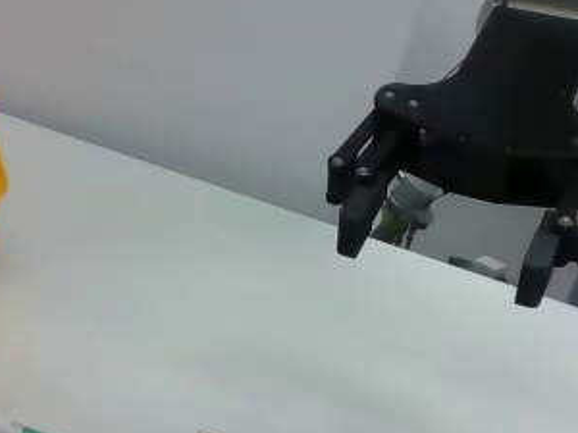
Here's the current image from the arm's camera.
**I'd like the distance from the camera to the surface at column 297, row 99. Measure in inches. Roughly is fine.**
Looking through the camera, the surface at column 297, row 99 is about 36 in away.

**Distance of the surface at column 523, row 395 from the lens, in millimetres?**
The surface at column 523, row 395 is at a depth of 690 mm.

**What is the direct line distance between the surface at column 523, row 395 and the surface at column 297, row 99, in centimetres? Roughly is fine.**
The 3D distance between the surface at column 523, row 395 and the surface at column 297, row 99 comes to 32 cm.

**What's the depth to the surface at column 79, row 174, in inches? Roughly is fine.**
From the lens, the surface at column 79, row 174 is about 32 in away.

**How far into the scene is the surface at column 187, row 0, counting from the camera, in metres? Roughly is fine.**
The surface at column 187, row 0 is at a depth of 0.90 m.

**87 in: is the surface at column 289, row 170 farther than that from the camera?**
No.

